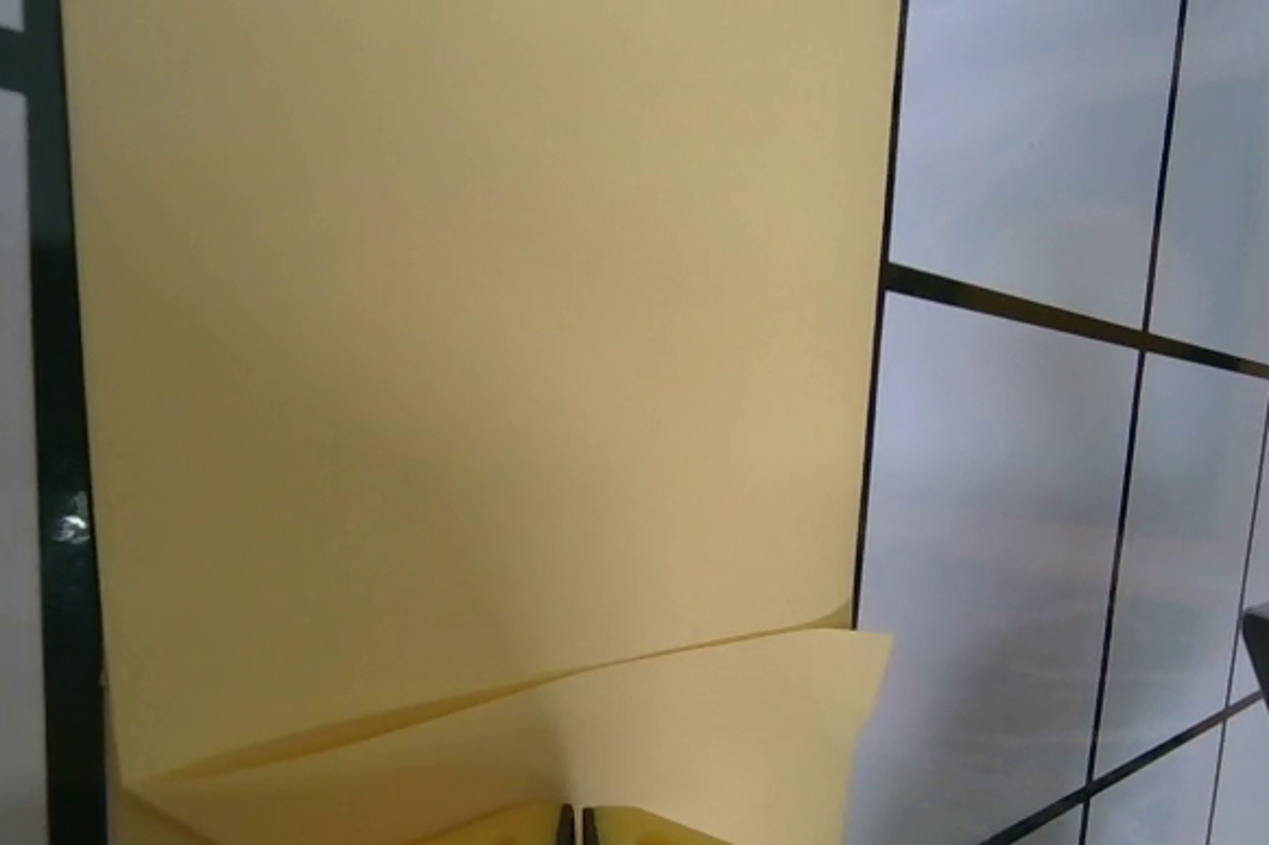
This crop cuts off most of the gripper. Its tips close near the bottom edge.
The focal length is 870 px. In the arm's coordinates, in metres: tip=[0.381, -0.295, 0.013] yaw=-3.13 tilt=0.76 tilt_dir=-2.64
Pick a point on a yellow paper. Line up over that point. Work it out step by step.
Yellow paper: pixel (479, 295)
Spot straight below the gripper: (562, 834)
Error right in the picture ≈ -0.010 m
Error up in the picture ≈ 0.058 m
Picture right, in the arm's axes = (cos(yaw), sin(yaw)) = (cos(-3.13), sin(-3.13)) = (-1.000, -0.012)
Picture up, in the arm's axes = (-sin(yaw), cos(yaw)) = (0.012, -1.000)
Move = error right × picture right + error up × picture up = -0.010 × (-1.000, -0.012) + 0.058 × (0.012, -1.000) = (0.011, -0.058) m
Target = tip + move = (0.381, -0.295) + (0.011, -0.058) = (0.392, -0.353) m
Length of the move = √(0.011² + (-0.058)²) = 0.059 m
Already lined up (within 0.02 m)? 0.059 ≥ 0.02, so no
